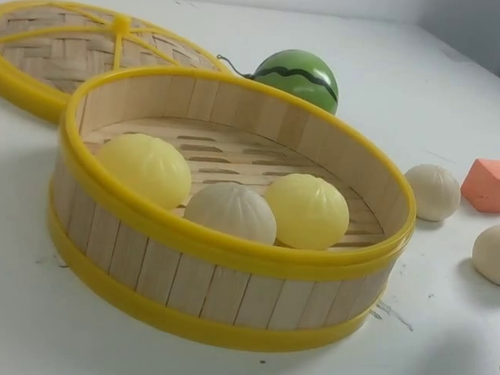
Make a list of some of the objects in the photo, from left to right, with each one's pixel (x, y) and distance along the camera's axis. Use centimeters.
1. yellow bun: [150, 166], 38.6 cm
2. bamboo steamer basket: [175, 275], 35.5 cm
3. yellow bun: [309, 213], 41.0 cm

